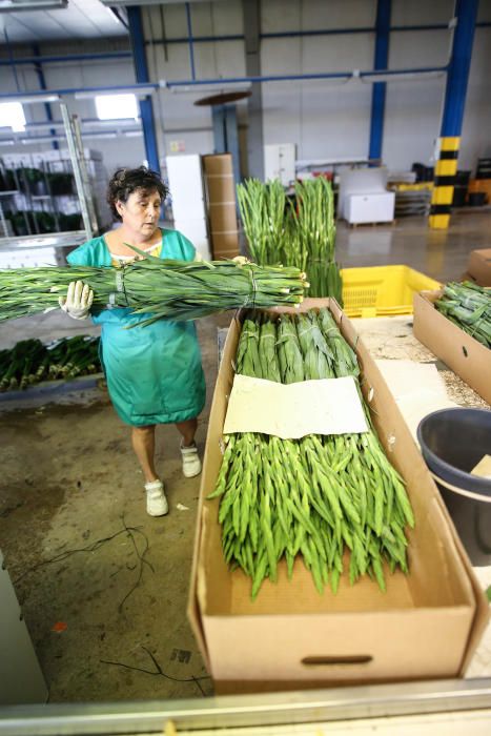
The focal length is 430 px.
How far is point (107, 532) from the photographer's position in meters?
2.24

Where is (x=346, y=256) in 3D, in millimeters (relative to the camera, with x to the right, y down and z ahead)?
(1785, -1981, 7531)

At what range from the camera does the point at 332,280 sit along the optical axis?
8.38ft

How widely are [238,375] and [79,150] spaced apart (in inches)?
140

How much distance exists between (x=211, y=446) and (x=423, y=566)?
0.55m

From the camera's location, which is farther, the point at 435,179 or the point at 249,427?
the point at 435,179

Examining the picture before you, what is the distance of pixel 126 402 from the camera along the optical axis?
208 cm

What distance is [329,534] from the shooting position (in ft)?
3.42

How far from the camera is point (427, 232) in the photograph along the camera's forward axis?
30.7 feet

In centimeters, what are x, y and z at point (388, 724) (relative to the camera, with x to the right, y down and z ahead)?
(23, 58, 69)

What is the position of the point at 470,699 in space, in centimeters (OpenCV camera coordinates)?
(36, 53, 68)

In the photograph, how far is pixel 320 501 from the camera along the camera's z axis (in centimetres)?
108

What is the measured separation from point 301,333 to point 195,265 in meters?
0.52

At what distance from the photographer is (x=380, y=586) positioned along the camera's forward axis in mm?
945

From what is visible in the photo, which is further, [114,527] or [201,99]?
[201,99]

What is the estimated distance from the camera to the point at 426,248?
7848 millimetres

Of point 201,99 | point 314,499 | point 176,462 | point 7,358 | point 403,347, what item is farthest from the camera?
point 201,99

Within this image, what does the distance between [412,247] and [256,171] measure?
622cm

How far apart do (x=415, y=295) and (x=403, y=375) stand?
0.55 m

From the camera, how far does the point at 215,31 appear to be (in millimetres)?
11211

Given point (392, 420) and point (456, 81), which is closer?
point (392, 420)

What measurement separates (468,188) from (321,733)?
15.1 m

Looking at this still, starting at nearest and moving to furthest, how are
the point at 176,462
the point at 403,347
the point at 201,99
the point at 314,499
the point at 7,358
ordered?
1. the point at 314,499
2. the point at 403,347
3. the point at 176,462
4. the point at 7,358
5. the point at 201,99
